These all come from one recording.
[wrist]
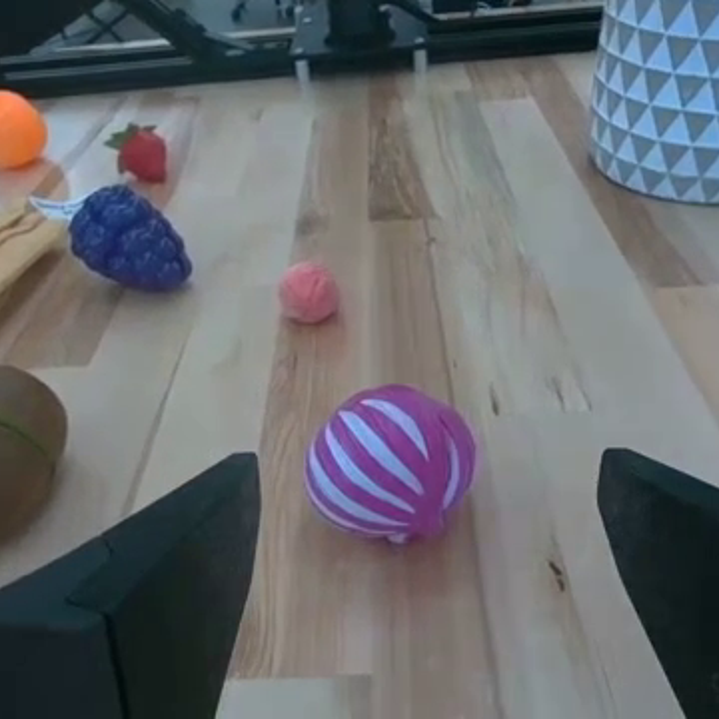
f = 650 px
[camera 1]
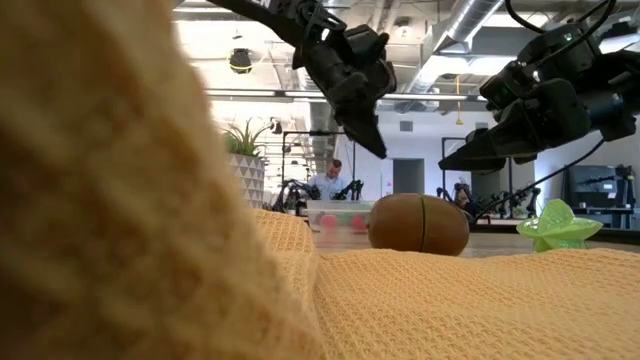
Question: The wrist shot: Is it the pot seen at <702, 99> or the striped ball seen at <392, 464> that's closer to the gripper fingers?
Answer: The striped ball.

